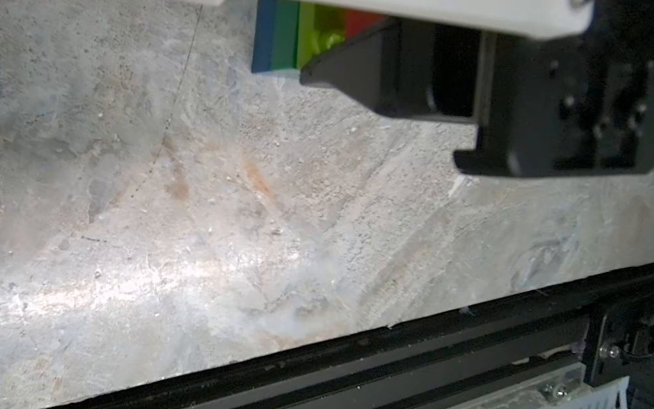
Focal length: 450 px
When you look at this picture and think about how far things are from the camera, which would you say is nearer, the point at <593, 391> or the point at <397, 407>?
The point at <397, 407>.
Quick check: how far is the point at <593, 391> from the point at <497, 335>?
13.4 centimeters.
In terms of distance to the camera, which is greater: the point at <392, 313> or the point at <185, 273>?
The point at <392, 313>.
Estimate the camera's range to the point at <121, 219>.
19.2 centimeters.
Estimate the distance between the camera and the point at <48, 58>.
16.3 centimeters.
